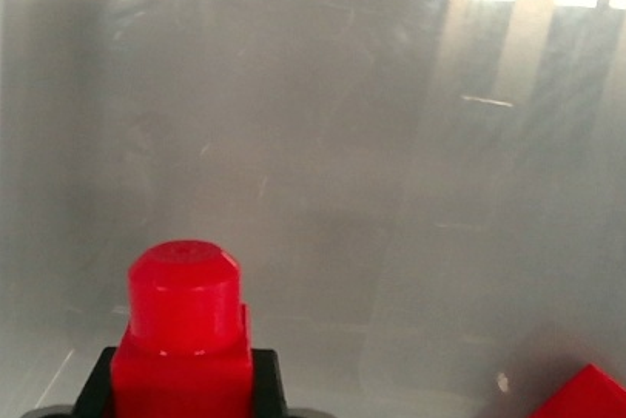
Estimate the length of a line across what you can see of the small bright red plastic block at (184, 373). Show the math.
Real size ≈ 3.1 cm
Edge pixels: (111, 373), (252, 373)
Apparent size = 252 − 111 = 141 px
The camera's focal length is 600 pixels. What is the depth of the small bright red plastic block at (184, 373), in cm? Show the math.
Distance = focal length × real size / apparent size = 600 × 3.1 / 141 = 13.2 cm
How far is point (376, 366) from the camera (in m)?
0.216
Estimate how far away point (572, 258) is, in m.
0.199
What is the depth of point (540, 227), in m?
0.197
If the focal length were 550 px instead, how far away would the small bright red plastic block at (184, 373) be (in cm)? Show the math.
Distance = focal length × real size / apparent size = 550 × 3.1 / 141 = 12.1 cm
